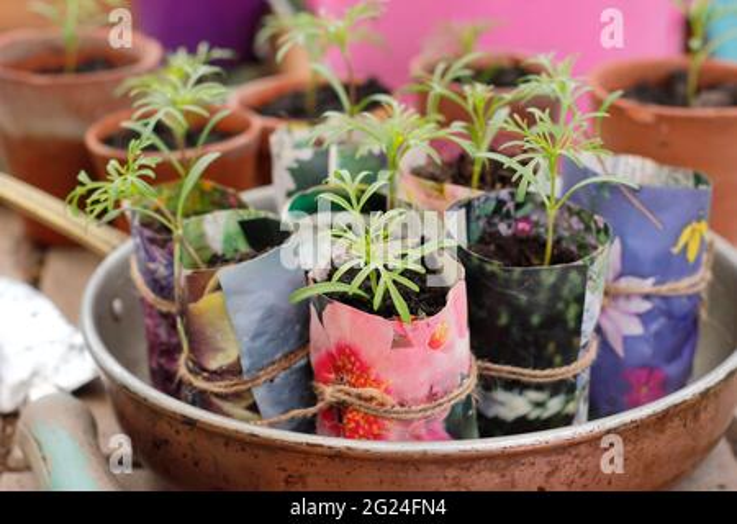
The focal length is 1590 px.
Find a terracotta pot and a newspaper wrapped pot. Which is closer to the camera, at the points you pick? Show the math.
Terracotta pot: at (221, 167), depth ≈ 81.3 cm
Newspaper wrapped pot: at (642, 267), depth ≈ 64.9 cm
Comparison: 64.9 < 81.3
Answer: newspaper wrapped pot
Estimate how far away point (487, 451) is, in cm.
56.5
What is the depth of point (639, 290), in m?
0.65
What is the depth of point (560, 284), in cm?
59.0
